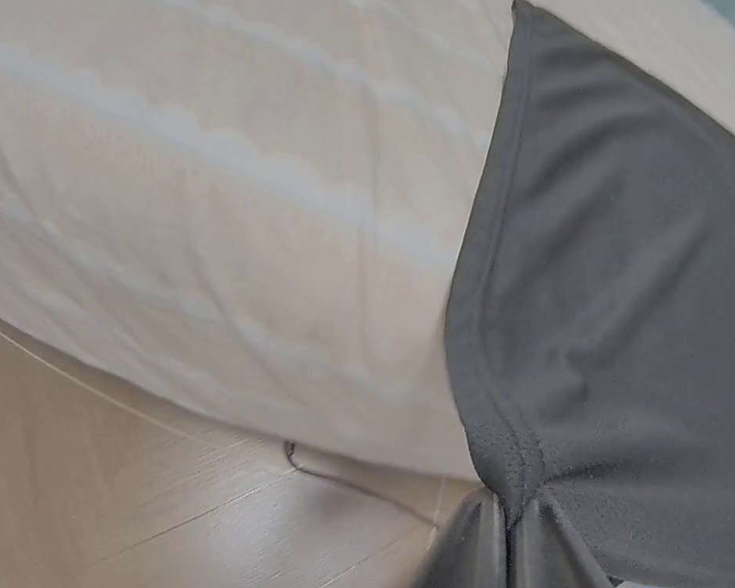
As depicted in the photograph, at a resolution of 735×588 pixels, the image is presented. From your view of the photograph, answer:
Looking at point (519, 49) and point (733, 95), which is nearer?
point (519, 49)

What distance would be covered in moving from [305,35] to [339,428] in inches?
8.46

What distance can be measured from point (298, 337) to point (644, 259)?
6.88 inches

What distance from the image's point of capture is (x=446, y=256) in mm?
165

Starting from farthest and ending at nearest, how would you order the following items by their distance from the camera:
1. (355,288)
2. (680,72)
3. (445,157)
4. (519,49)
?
(680,72) → (519,49) → (445,157) → (355,288)

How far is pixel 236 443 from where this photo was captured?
1.620 feet

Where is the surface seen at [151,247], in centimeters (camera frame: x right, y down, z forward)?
(-9.4, -1.9, 17.3)

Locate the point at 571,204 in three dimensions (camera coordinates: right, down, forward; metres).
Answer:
(0.100, -0.046, 0.182)

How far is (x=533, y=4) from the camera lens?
0.29 meters

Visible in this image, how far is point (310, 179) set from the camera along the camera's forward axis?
16.6 cm

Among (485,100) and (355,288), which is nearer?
(355,288)

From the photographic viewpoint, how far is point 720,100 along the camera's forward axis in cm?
34.4

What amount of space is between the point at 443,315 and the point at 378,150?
79mm

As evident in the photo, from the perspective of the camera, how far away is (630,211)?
0.19m

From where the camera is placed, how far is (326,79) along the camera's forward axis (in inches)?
7.54

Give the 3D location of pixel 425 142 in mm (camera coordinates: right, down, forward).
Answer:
(25, -73, 187)

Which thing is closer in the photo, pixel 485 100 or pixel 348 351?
pixel 348 351

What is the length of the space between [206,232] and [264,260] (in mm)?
27

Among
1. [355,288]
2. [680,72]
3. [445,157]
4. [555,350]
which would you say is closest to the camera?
[555,350]

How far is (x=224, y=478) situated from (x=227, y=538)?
0.07m

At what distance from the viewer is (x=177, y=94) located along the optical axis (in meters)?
0.17

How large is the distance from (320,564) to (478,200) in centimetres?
45.7

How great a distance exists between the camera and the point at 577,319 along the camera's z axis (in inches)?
6.03
